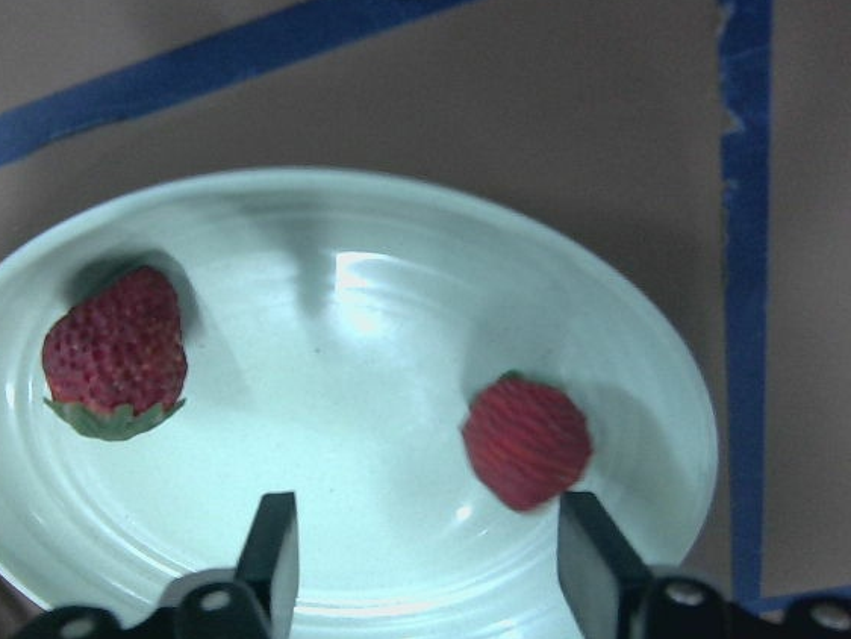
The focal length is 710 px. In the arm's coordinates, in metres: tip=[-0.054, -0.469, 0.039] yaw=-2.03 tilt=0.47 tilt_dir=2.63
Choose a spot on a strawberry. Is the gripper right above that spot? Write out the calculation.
Strawberry: pixel (112, 355)
Going straight down, the gripper lands at: (426, 411)
Gap right in the picture ≈ -0.067 m
Gap up in the picture ≈ 0.038 m
Picture right, in the arm's axes = (cos(yaw), sin(yaw)) = (cos(-2.03), sin(-2.03)) = (-0.443, -0.896)
Picture up, in the arm's axes = (-sin(yaw), cos(yaw)) = (0.896, -0.443)
Move = gap right × picture right + gap up × picture up = -0.067 × (-0.443, -0.896) + 0.038 × (0.896, -0.443) = (0.064, 0.043) m
Goal = tip + move = (-0.054, -0.469) + (0.064, 0.043) = (0.010, -0.426) m
Distance to move = √(0.064² + 0.043²) = 0.077 m
Lined up (within 0.02 m)? 0.077 ≥ 0.02, so no
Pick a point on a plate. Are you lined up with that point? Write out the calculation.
Plate: pixel (355, 300)
Going straight down, the gripper lands at: (426, 411)
Gap right in the picture ≈ -0.016 m
Gap up in the picture ≈ 0.038 m
Picture right, in the arm's axes = (cos(yaw), sin(yaw)) = (cos(-2.03), sin(-2.03)) = (-0.443, -0.896)
Picture up, in the arm's axes = (-sin(yaw), cos(yaw)) = (0.896, -0.443)
Move = gap right × picture right + gap up × picture up = -0.016 × (-0.443, -0.896) + 0.038 × (0.896, -0.443) = (0.041, -0.002) m
Goal = tip + move = (-0.054, -0.469) + (0.041, -0.002) = (-0.013, -0.471) m
Distance to move = √(0.041² + (-0.002)²) = 0.041 m
Lined up (within 0.02 m)? 0.041 ≥ 0.02, so no
